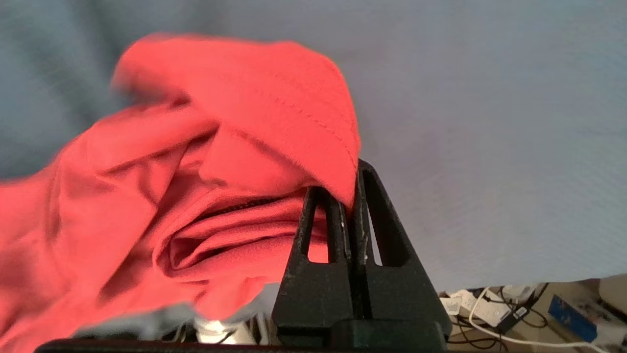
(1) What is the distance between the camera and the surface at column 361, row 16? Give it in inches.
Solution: 8.6
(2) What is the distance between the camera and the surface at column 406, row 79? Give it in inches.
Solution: 9.1
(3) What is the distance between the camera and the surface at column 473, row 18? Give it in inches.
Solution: 8.8
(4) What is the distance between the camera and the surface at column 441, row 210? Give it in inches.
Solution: 10.6
